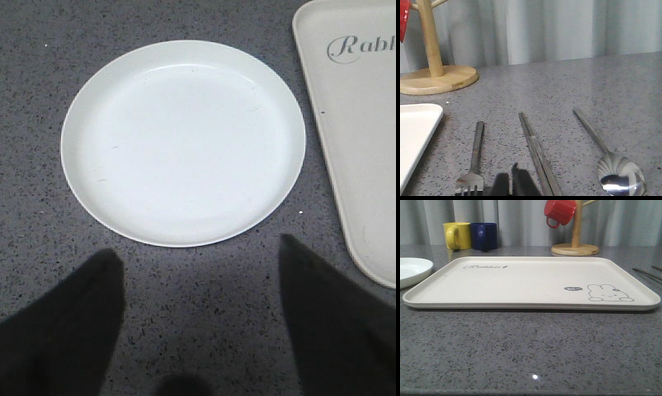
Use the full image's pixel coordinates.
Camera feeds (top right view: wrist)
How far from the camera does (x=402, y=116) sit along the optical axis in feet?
1.409

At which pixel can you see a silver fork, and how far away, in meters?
(472, 173), 0.272 meters

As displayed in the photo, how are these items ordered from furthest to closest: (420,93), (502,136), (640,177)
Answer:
1. (420,93)
2. (502,136)
3. (640,177)

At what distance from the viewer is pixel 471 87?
0.535 m

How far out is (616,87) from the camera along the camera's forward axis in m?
0.492

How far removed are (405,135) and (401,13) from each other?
0.217m

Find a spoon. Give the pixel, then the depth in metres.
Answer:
[612, 165], 0.289 metres

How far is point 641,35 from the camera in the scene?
66.5 cm

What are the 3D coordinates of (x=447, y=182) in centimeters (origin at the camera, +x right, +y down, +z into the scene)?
(-7.7, 7.8, 28.5)

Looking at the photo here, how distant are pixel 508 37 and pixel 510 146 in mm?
354

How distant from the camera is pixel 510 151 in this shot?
331mm

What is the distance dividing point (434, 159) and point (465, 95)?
0.193m

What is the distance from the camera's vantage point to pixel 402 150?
34.1 cm

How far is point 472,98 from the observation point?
0.486 meters

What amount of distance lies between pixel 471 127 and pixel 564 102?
0.140m

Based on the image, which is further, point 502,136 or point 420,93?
point 420,93

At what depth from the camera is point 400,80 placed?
1.846ft

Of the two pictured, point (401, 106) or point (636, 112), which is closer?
point (636, 112)

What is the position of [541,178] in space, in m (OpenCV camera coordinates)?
(0.009, 0.072, 0.283)
